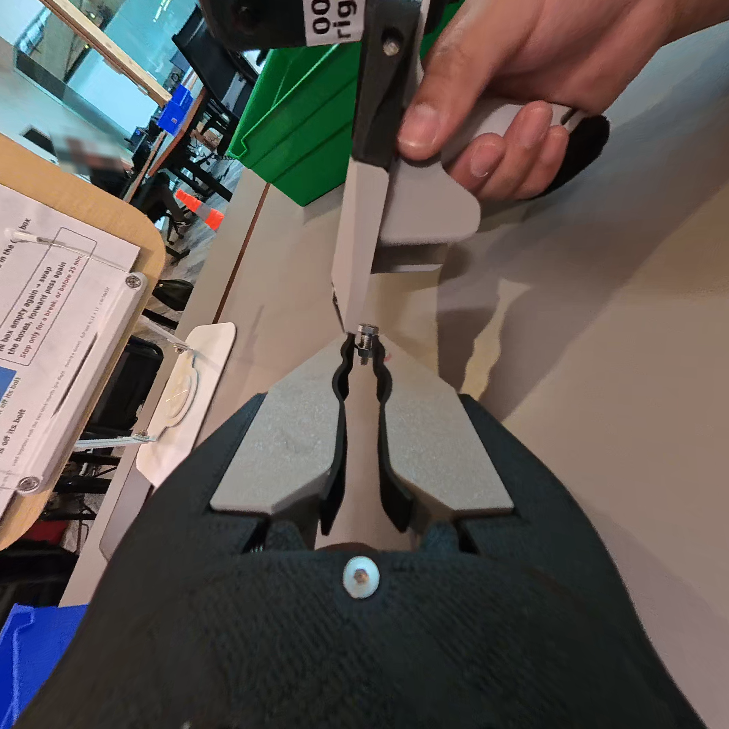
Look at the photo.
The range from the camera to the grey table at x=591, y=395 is 14.4 cm.
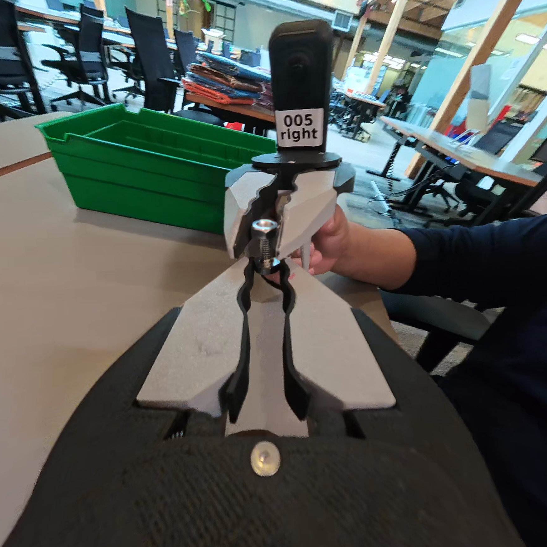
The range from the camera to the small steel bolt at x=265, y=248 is 13.0 cm.
